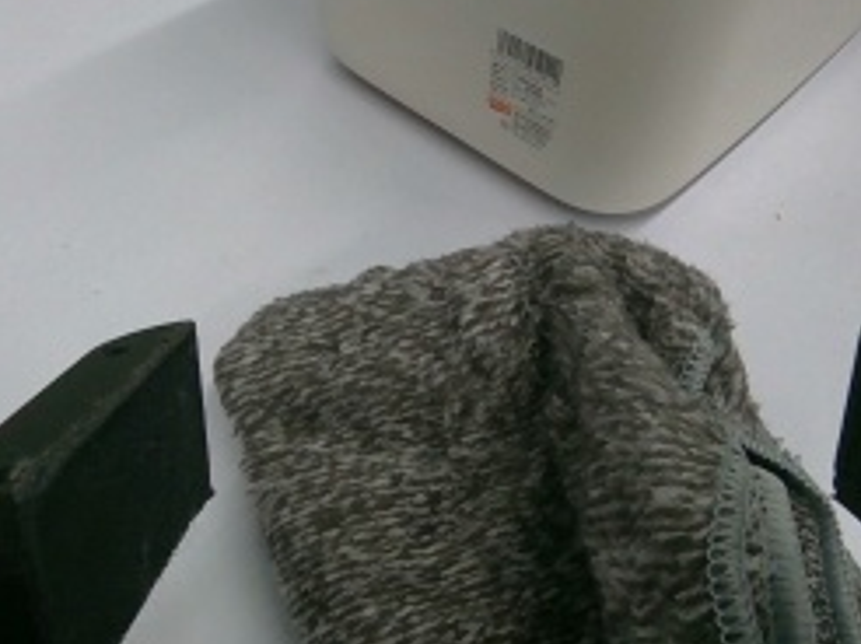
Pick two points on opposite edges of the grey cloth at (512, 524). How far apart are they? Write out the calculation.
True span ≈ 11.9 cm
Edge pixels: (280, 597), (778, 441)
Span in pixels = √((778 − 280)² + (597 − 441)²) = 522 px
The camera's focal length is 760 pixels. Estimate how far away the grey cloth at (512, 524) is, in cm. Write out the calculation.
Distance = focal length × true span / span in pixels = 760 × 11.9 / 522 = 17.3 cm
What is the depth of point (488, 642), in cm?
15.3
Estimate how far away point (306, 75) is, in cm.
32.0
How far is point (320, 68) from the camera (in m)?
0.32
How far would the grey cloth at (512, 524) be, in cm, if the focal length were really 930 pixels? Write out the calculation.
Distance = focal length × true span / span in pixels = 930 × 11.9 / 522 = 21.2 cm
